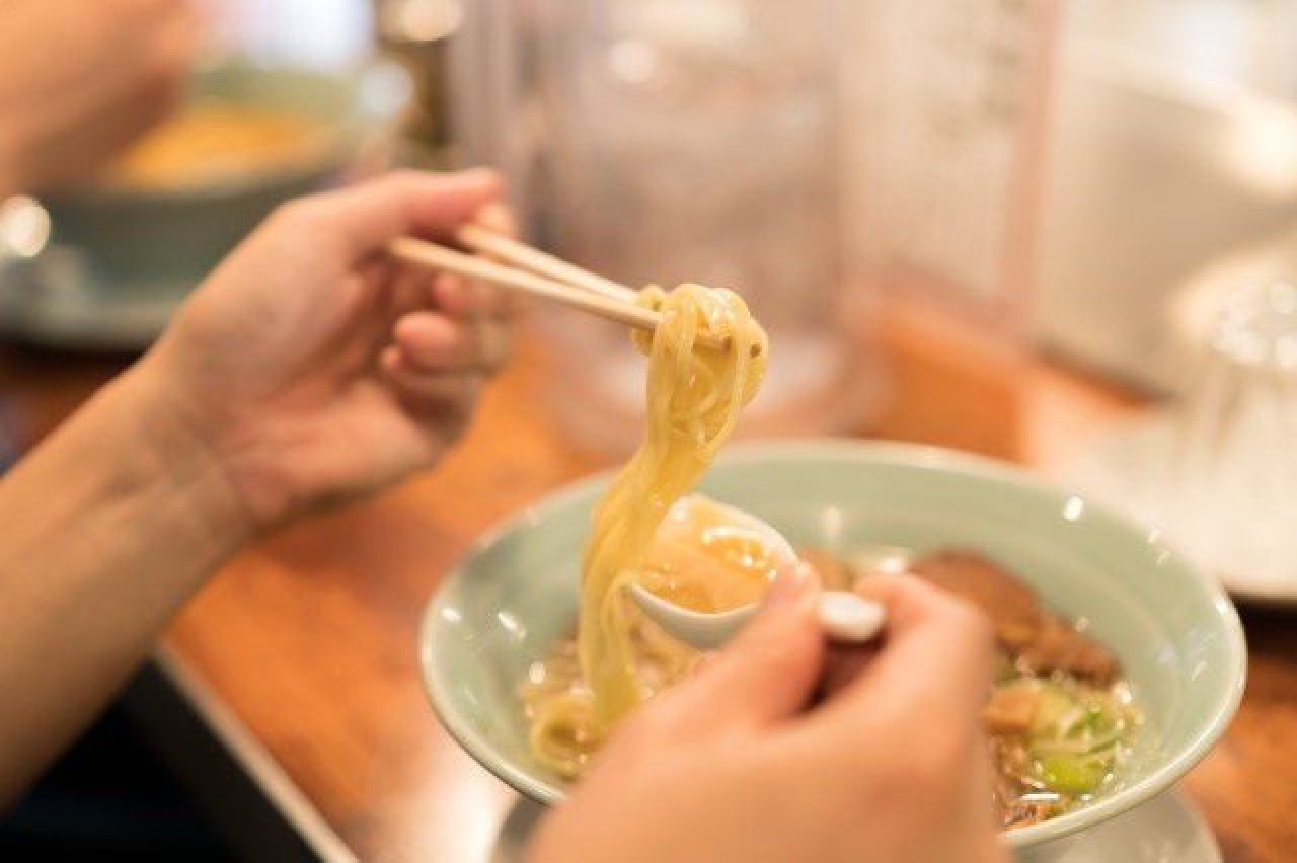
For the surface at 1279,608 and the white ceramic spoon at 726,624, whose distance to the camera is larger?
The surface at 1279,608

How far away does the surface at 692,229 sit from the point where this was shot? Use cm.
Approx. 89.3 cm

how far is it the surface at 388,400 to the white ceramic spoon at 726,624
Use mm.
Approx. 196 mm

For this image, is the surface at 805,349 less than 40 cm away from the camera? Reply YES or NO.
NO

